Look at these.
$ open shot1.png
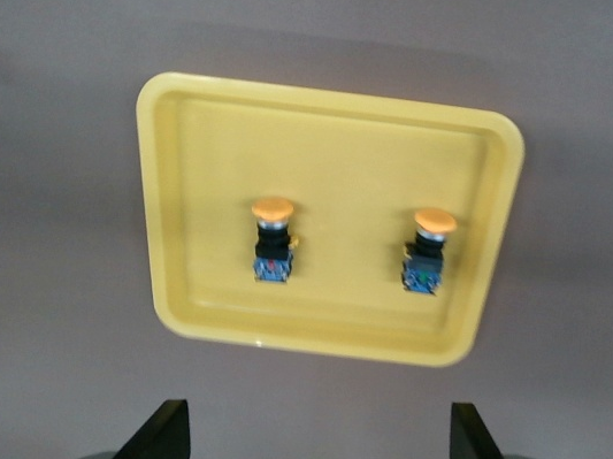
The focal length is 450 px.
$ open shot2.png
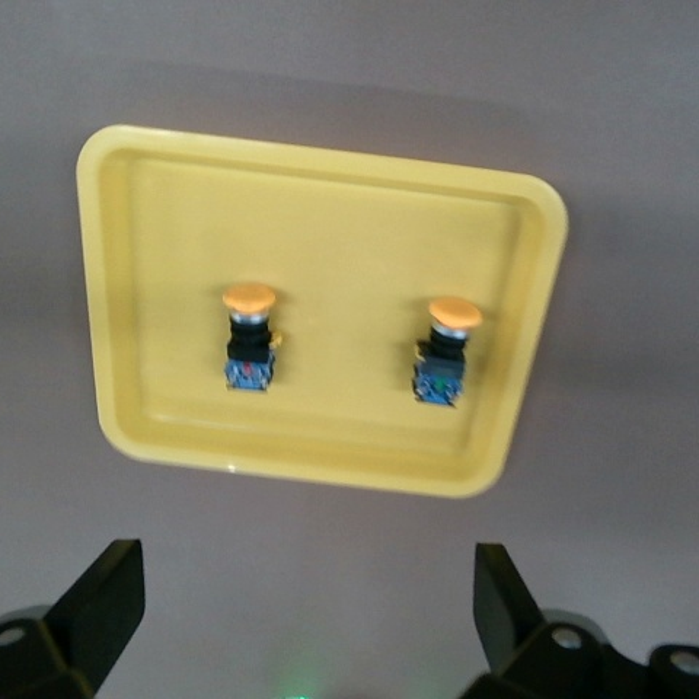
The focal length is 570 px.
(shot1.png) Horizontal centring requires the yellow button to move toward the left.
